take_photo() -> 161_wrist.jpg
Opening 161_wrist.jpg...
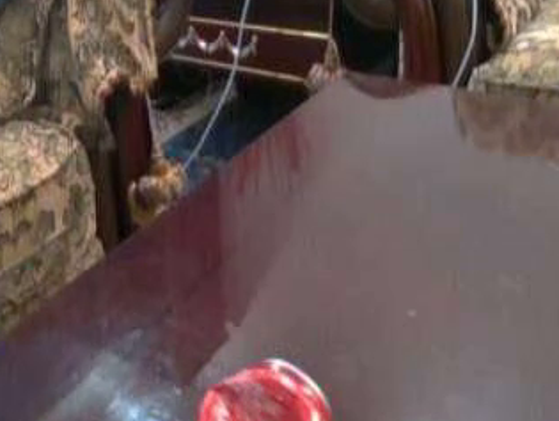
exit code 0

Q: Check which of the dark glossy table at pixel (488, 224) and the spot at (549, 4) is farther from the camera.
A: the spot at (549, 4)
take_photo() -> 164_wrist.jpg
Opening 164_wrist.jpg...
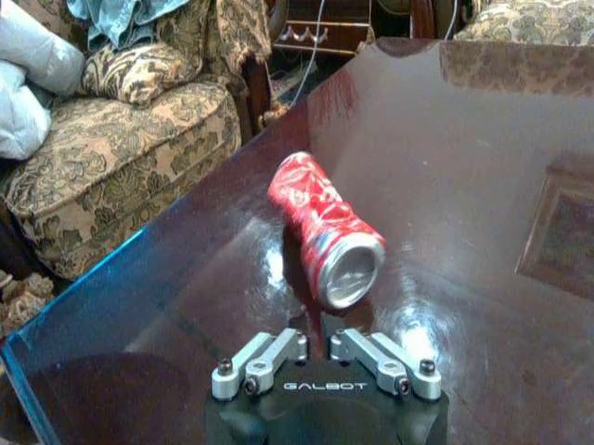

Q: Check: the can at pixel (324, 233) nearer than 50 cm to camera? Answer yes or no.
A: yes
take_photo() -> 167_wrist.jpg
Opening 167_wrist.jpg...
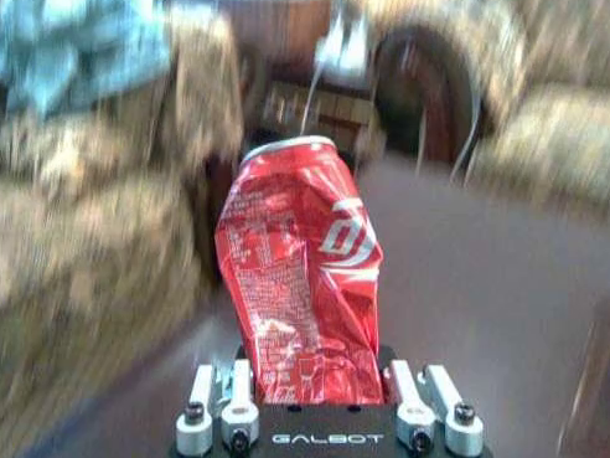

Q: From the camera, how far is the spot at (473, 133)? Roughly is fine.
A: 111 cm
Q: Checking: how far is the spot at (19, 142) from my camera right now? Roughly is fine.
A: 88 cm
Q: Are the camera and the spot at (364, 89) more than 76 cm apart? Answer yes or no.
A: yes
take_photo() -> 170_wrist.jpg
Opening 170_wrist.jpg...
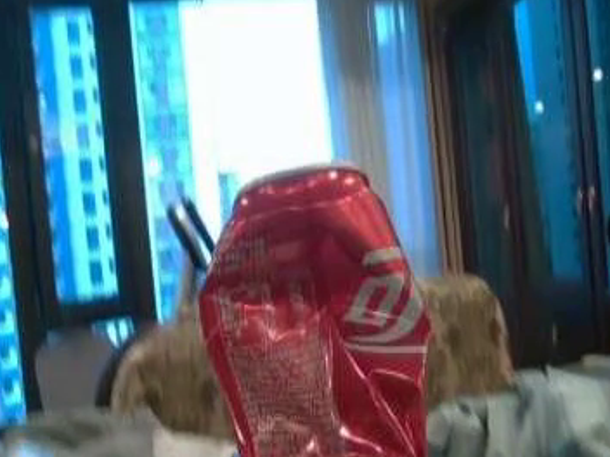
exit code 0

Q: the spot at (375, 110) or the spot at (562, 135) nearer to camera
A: the spot at (562, 135)
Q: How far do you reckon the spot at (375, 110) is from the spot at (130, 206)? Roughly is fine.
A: 147 cm
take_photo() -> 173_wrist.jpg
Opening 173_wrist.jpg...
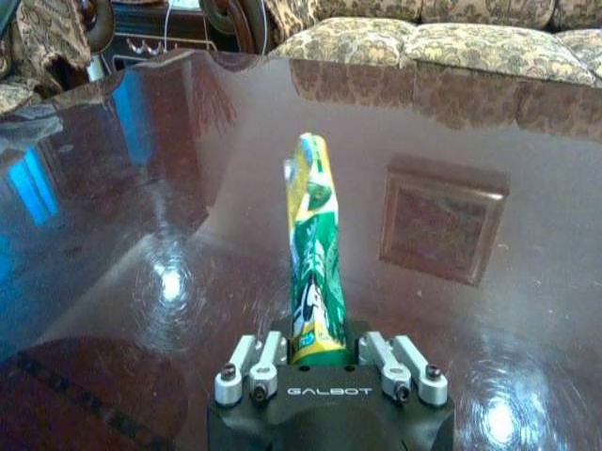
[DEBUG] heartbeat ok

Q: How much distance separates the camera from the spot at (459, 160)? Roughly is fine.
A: 43 cm
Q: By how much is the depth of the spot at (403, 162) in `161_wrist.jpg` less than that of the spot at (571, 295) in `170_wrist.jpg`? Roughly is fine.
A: 186 cm
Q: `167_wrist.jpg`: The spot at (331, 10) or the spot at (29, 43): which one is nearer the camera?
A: the spot at (29, 43)
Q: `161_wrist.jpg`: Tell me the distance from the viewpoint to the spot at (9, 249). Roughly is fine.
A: 80 cm
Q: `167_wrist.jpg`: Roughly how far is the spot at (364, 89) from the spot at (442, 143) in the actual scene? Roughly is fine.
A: 32 cm
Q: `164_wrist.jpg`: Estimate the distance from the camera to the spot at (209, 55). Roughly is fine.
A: 92 cm
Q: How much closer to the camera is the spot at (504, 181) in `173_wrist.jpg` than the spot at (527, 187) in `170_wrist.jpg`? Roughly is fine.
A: 239 cm
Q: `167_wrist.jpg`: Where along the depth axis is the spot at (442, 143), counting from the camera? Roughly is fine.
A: 117 cm
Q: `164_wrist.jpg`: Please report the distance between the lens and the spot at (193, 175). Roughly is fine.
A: 81 cm
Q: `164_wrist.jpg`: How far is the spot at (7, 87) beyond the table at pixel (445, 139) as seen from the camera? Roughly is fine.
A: 23 cm
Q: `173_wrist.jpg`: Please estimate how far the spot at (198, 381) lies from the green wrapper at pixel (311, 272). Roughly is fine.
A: 10 cm
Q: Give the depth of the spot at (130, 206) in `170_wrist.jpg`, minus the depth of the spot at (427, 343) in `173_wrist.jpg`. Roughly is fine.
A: 274 cm
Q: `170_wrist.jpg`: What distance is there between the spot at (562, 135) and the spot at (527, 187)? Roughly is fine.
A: 31 cm
